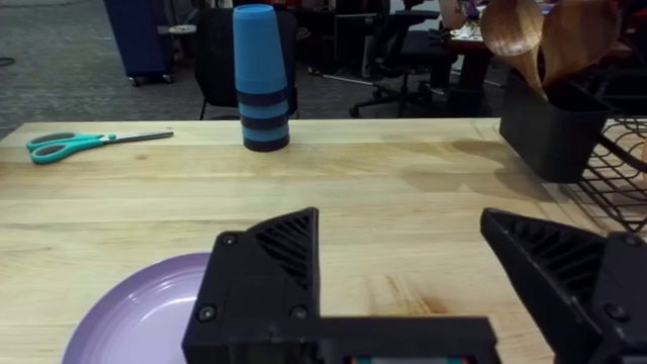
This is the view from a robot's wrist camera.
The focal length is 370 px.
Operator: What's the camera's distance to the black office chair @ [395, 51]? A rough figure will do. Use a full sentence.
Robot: The distance from the camera to the black office chair @ [395, 51] comes out to 2166 mm.
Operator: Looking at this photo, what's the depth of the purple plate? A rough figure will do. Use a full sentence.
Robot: Measured from the camera, the purple plate is 337 mm away.
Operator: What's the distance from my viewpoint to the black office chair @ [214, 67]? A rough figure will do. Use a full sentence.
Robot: The range from the camera to the black office chair @ [214, 67] is 1532 mm.
